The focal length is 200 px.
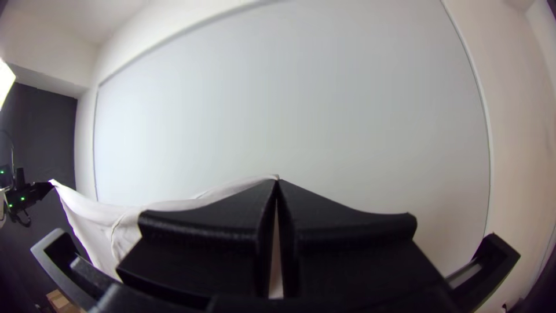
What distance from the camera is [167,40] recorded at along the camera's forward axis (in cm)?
68.3

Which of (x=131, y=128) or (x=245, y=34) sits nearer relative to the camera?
(x=245, y=34)

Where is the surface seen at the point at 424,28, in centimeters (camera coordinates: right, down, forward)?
(49.5, -35.1, 46.2)

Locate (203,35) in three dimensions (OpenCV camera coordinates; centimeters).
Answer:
(-27.1, -35.8, 63.8)

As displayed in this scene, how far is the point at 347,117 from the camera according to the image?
0.49 metres

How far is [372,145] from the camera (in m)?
0.47

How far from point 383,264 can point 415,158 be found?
0.53 metres

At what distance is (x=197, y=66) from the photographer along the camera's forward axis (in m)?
0.62

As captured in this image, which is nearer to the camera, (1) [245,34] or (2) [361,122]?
(2) [361,122]

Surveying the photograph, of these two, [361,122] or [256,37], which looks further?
[256,37]

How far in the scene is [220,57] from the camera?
1.985 ft

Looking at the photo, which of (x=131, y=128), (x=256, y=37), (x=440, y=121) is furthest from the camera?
(x=131, y=128)

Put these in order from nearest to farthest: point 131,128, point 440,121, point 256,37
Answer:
point 440,121 → point 256,37 → point 131,128

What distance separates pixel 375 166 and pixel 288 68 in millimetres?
357

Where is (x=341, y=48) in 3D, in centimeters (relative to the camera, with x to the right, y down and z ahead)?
(18.6, -24.3, 51.9)

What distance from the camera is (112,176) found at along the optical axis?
2.269ft

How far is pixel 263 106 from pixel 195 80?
10.46 inches

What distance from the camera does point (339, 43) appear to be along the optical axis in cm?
52.2

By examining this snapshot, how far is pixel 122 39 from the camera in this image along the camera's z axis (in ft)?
2.64

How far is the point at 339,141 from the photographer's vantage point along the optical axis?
19.31 inches

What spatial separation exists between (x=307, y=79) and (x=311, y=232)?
527mm

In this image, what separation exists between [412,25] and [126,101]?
1.17 meters

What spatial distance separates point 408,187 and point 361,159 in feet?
0.53
